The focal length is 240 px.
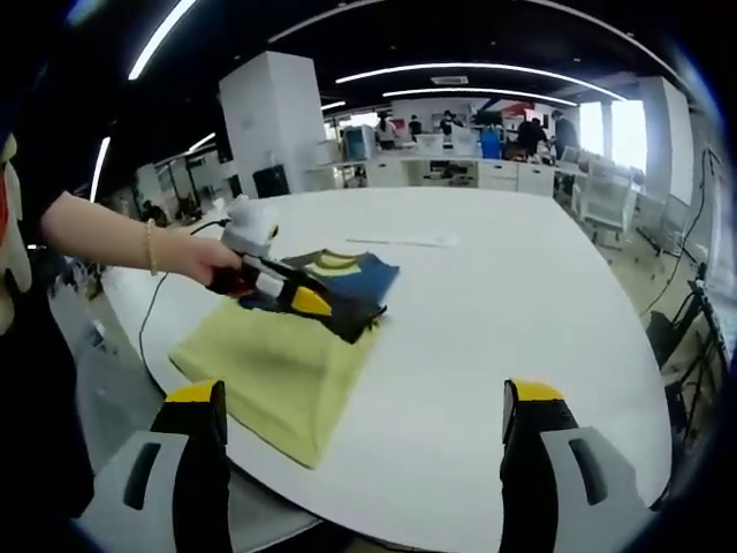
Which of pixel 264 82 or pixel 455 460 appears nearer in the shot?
pixel 455 460

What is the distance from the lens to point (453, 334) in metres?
0.339

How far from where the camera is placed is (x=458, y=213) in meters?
0.744

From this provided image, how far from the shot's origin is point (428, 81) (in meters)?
4.712

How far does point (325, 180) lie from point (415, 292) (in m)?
3.273

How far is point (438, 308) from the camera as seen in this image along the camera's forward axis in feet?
1.289

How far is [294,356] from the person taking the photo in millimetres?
344

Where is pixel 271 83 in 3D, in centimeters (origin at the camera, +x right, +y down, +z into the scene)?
(-113.9, -239.4, 214.6)

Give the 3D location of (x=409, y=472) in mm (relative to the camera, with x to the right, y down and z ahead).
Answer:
(47, 200, 186)

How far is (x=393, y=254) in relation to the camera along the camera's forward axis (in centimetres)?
57.4

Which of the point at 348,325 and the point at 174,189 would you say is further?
the point at 174,189

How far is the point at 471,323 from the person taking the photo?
350 mm

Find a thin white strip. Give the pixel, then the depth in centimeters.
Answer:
(403, 241), 61.8 centimeters

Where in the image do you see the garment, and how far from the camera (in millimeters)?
(351, 277), 506 millimeters

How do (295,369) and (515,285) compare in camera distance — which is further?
(515,285)

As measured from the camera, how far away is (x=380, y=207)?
885 millimetres

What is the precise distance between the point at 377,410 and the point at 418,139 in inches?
96.87

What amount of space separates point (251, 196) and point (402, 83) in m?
5.214

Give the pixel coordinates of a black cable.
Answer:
(142, 328)

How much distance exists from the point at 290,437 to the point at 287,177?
3157 mm

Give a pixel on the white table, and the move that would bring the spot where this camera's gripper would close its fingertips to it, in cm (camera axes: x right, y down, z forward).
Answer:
(518, 300), offset (26.3, -1.5, 23.9)
